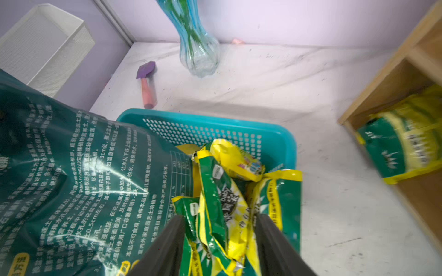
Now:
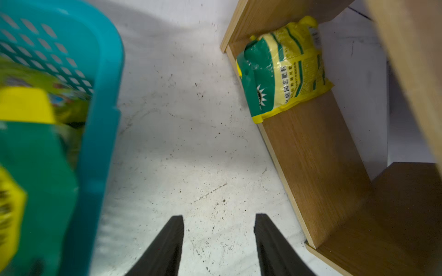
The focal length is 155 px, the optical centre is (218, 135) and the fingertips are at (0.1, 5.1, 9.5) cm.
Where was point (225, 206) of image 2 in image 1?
[362, 260]
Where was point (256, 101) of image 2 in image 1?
[384, 164]
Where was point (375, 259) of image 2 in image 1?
out of view
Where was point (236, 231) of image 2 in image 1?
out of view
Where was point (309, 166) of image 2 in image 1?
out of view
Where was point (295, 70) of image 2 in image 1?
[429, 137]
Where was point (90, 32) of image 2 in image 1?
[280, 137]
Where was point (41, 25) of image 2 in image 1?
[257, 135]
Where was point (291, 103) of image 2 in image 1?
[432, 166]
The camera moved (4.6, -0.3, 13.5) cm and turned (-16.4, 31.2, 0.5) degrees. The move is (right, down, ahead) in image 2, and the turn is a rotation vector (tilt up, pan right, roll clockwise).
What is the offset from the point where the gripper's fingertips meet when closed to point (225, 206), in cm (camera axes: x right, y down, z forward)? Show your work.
Same point in image 1: (362, 260)
Lens distortion: small, but non-square pixels can throw off triangulation
Estimated depth ≈ 21.5 cm
Right of the camera ≈ 0.9 cm
Down from the camera ≈ 9.2 cm
Offset = (right, down, depth) − fingertips = (0.9, 9.2, 21.5) − (0.1, 5.1, 9.5) = (0.8, 4.1, 12.0) cm
Would the fingertips close on that exact spot? no
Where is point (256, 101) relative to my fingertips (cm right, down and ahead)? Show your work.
Same point in image 1: (384, 164)
Lens distortion: small, but non-square pixels can throw off triangulation
Estimated depth ≈ 20.6 cm
Right of the camera ≈ 5.1 cm
Down from the camera ≈ -4.2 cm
Offset = (right, down, depth) − fingertips = (5.1, -4.2, 20.6) − (0.1, 5.1, 9.5) = (5.0, -9.3, 11.1) cm
Would the fingertips close on that exact spot? no
